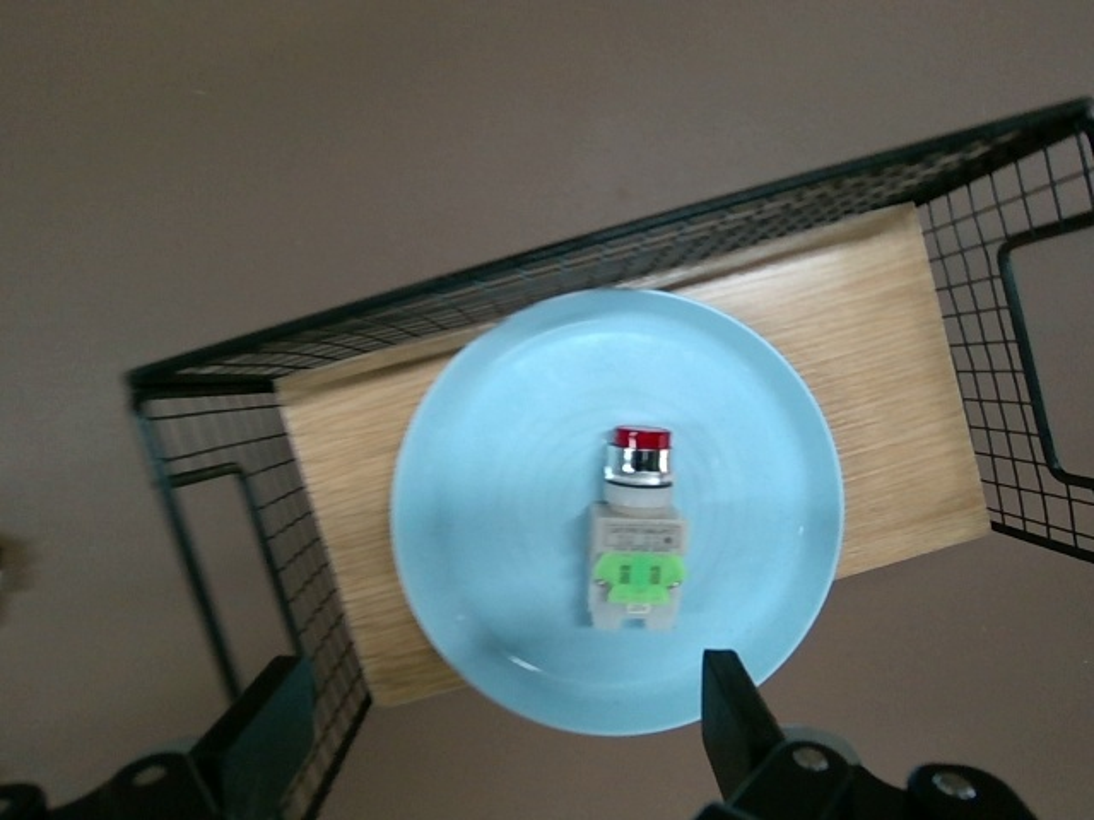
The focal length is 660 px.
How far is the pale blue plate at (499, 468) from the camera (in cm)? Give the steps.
Actual size: about 18.5 cm
Edge pixels: (422, 624), (811, 395)
Size in pixels = sqrt((811 - 422)^2 + (624 - 395)^2) = 451 px
Distance from the camera = focal length * actual size / size in pixels = 660 * 18.5 / 451 = 27.1 cm
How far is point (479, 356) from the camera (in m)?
0.267
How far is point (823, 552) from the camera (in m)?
0.278
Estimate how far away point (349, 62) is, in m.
0.428
